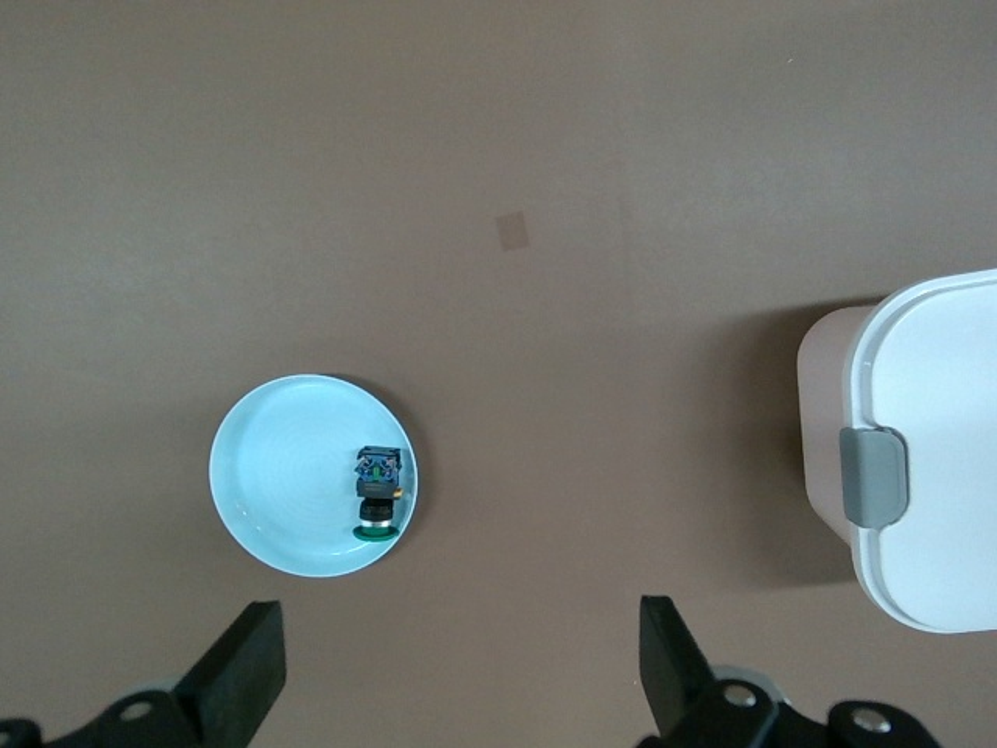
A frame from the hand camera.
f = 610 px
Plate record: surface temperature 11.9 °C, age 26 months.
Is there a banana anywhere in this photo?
No, there is no banana in the photo.
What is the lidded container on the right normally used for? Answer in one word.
Storage
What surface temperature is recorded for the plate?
The plate's recorded surface temperature is 11.9 °C.
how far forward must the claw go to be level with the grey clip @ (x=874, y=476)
0.211 m
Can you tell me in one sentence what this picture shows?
A small dark figure-like object with a green base lies on a pale blue plate on a brownish surface, with a white-lidded container to the right and black gripper fingers at the bottom edge.
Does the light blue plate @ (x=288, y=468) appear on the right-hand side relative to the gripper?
no
